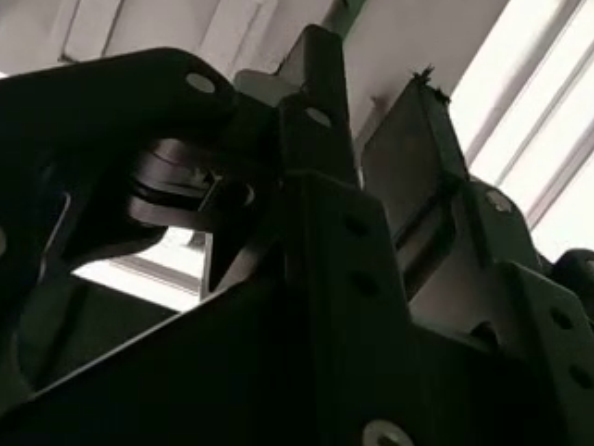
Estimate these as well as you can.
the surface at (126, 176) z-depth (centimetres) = 10.6
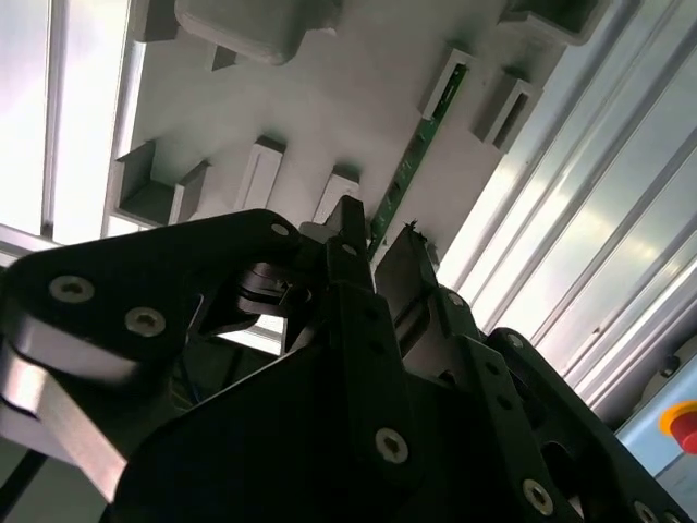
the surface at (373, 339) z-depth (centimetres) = 8.3
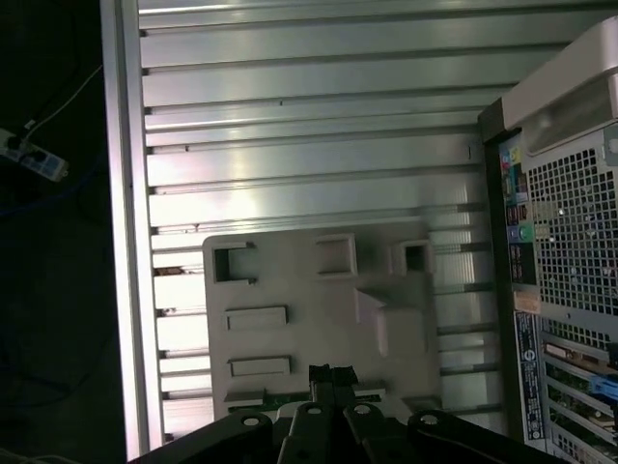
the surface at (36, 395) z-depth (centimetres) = 116.1
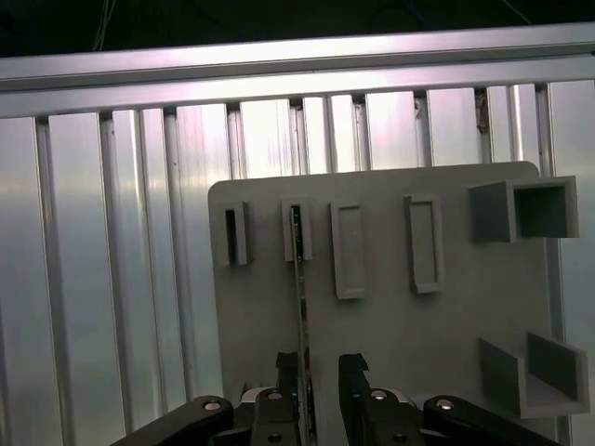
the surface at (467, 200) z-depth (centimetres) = 22.8
